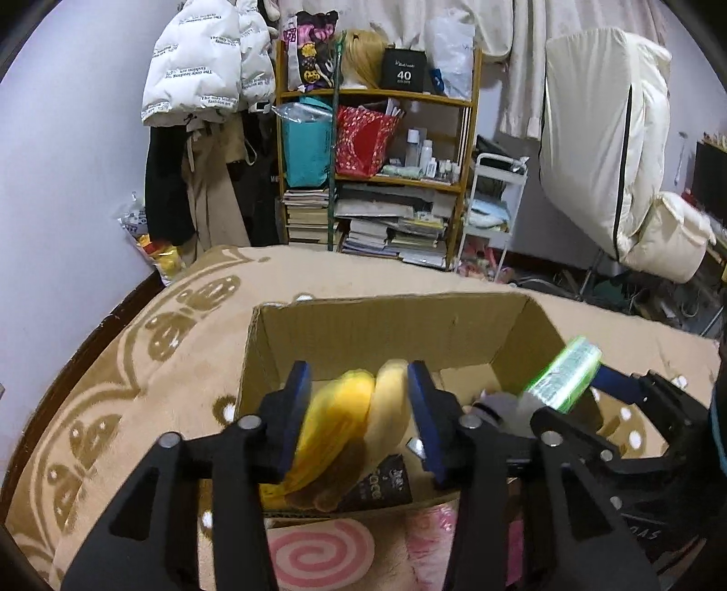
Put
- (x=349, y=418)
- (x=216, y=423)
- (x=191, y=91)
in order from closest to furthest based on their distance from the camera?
(x=349, y=418)
(x=216, y=423)
(x=191, y=91)

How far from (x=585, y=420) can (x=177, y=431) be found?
36.2 cm

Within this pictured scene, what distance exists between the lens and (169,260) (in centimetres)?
91.9

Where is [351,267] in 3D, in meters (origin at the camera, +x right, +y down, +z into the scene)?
(-0.014, -0.048, 0.473)

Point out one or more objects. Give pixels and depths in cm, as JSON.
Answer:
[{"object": "soft yellow plush", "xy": [350, 418], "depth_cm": 10.4}, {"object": "cardboard box", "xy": [391, 328], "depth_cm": 23.1}]

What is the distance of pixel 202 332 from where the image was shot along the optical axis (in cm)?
31.9

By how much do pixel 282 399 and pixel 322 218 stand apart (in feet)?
3.249

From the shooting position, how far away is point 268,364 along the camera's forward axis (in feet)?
0.708

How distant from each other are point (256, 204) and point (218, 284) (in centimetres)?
75.8

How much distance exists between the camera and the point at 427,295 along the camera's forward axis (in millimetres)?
218

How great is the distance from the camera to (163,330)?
1.102 ft

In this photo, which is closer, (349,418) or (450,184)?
(349,418)

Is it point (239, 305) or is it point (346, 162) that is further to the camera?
point (346, 162)

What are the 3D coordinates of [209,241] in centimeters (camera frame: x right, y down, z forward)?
(-60.9, -22.5, 100.6)

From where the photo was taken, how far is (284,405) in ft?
0.288

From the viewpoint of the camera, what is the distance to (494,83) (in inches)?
32.85

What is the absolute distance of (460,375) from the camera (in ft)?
0.939

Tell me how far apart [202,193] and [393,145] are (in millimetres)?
758
